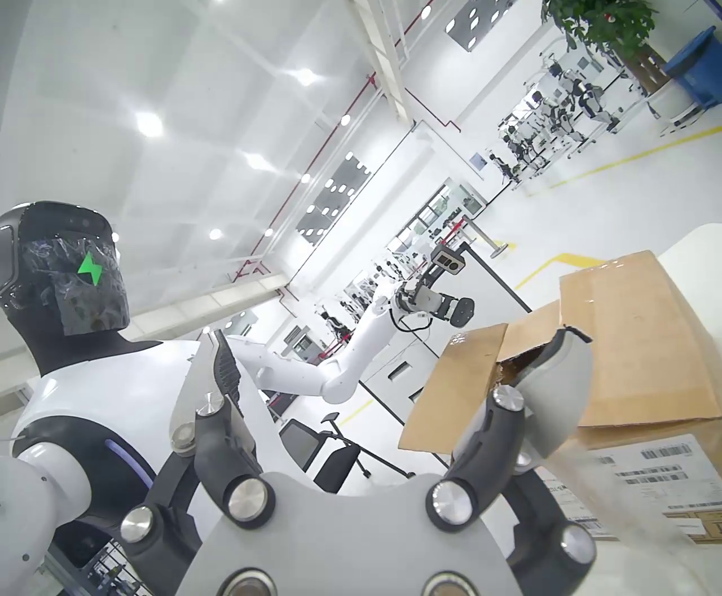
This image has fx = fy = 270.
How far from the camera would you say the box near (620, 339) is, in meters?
0.29 m.
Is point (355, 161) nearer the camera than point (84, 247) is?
No.
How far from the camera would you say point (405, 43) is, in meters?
4.00 m.
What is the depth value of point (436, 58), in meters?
4.13 m.
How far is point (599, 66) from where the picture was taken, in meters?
2.78 m.
